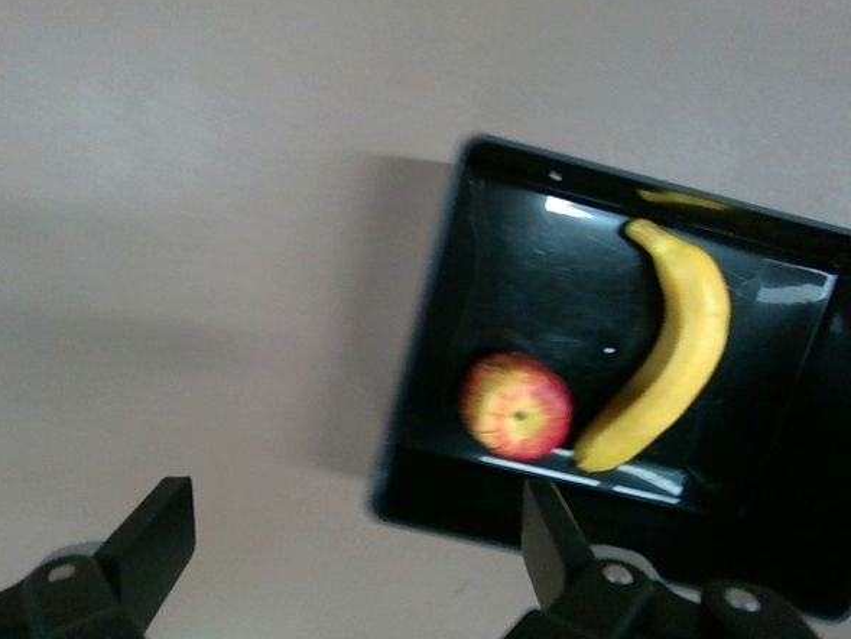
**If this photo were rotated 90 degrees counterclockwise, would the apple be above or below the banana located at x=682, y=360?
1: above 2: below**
2

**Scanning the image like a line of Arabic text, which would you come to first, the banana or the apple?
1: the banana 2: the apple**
1

